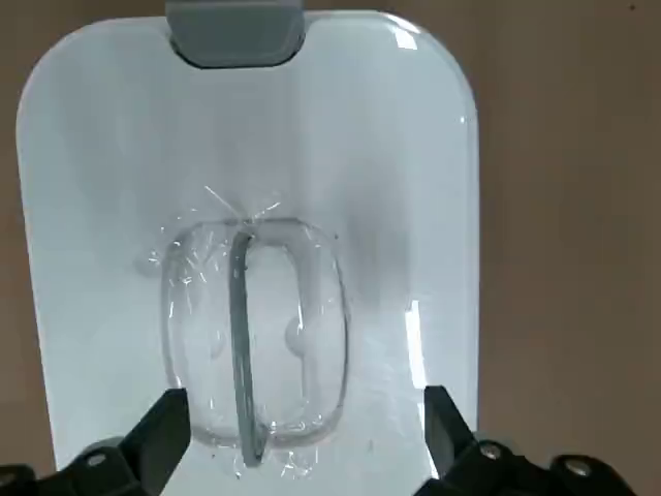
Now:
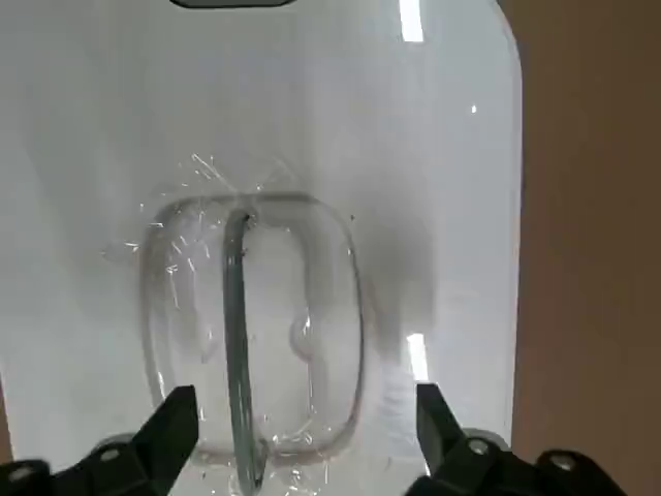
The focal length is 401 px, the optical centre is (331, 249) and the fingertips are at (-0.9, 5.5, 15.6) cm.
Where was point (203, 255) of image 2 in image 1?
[213, 269]
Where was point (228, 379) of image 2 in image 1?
[233, 373]
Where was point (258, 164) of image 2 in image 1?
[258, 194]
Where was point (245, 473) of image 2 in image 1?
[247, 450]
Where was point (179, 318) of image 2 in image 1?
[192, 322]
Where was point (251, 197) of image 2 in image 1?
[252, 221]
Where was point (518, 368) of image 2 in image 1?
[481, 362]
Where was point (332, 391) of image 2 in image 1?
[321, 383]
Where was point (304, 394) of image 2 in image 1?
[298, 386]
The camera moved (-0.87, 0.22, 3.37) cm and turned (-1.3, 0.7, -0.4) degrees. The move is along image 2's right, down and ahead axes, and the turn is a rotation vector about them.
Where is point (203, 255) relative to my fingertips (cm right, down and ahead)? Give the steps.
Same point in image 1: (213, 269)
Lens distortion: small
With the camera's turn undone = (213, 269) rotated by (1.3, -0.7, 0.4) degrees = (208, 259)
Disparity in x = 208 - 203 = 5 px, too small to triangulate
Estimated depth ~ 16.8 cm
Right of the camera = (x - centre x) * depth / focal length = (203 - 331) * 16.8 / 401 = -5.4 cm
Down from the camera = (y - centre y) * depth / focal length = (255 - 249) * 16.8 / 401 = 0.3 cm
From the fingertips = (right, down, depth) - fingertips = (-5.4, 0.3, 16.8) - (-0.9, 5.5, 15.6) = (-4.5, -5.2, 1.2) cm
Is that point where the fingertips would close? no
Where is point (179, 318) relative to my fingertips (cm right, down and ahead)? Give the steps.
Same point in image 1: (192, 322)
Lens distortion: small
With the camera's turn undone = (192, 322) rotated by (1.3, -0.7, 0.4) degrees = (187, 312)
Disparity in x = 187 - 179 = 8 px, too small to triangulate
Estimated depth ~ 17.2 cm
Right of the camera = (x - centre x) * depth / focal length = (179 - 331) * 17.2 / 401 = -6.5 cm
Down from the camera = (y - centre y) * depth / focal length = (318 - 249) * 17.2 / 401 = 3.0 cm
From the fingertips = (right, down, depth) - fingertips = (-6.5, 3.0, 17.2) - (-0.9, 5.5, 15.6) = (-5.6, -2.5, 1.6) cm
Is that point where the fingertips would close? no
